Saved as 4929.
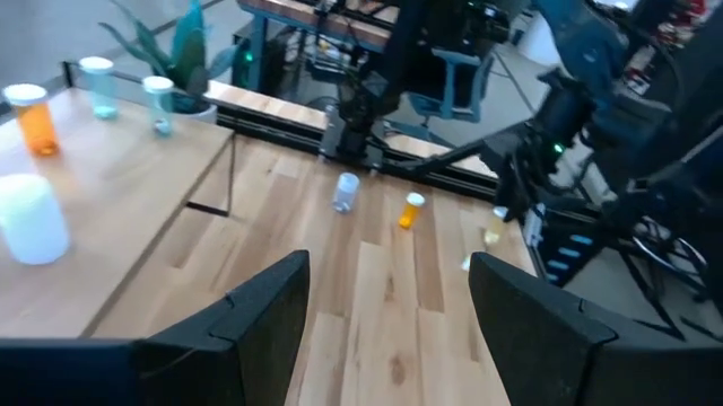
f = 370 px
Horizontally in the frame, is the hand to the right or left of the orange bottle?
right
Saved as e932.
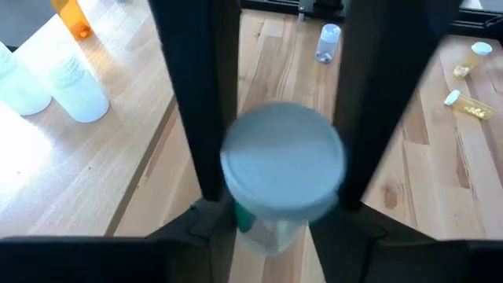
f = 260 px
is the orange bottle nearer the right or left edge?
left
